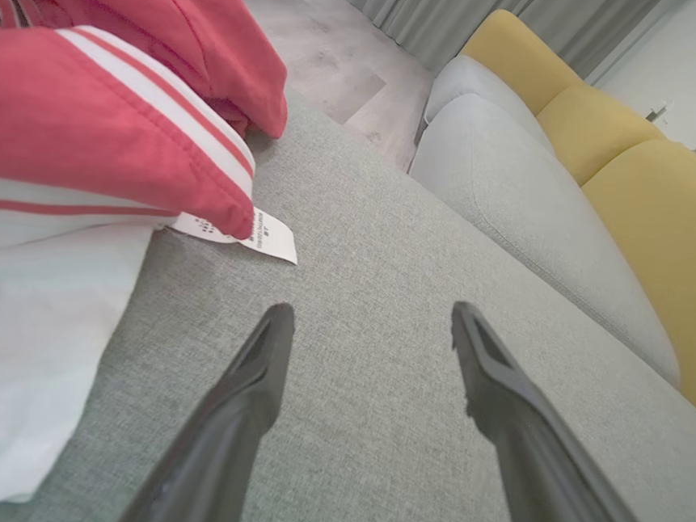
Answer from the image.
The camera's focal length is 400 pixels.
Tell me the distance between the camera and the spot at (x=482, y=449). 19 centimeters.
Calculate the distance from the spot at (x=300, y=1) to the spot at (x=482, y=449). 265 centimeters.
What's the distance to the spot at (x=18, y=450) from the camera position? 10 centimeters.
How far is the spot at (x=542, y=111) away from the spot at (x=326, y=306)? 278 centimeters.
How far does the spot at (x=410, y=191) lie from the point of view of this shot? 37 centimeters.
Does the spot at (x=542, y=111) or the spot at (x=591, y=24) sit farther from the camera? The spot at (x=591, y=24).
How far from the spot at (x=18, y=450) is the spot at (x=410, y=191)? 32 centimeters.
